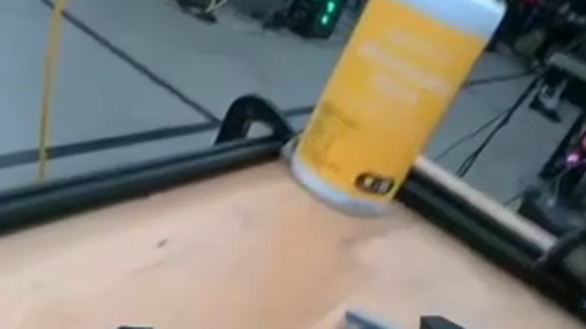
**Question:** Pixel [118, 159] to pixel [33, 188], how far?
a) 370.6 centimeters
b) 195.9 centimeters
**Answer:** b

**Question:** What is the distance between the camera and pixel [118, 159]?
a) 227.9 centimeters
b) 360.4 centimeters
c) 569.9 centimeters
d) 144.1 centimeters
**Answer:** a

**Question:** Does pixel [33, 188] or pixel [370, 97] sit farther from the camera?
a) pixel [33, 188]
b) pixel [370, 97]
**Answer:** b

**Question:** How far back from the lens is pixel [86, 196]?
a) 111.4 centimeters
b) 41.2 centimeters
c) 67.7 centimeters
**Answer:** b

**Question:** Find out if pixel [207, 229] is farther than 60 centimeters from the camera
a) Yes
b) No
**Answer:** b

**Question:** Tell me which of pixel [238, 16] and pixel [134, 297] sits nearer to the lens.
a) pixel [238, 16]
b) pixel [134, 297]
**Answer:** b

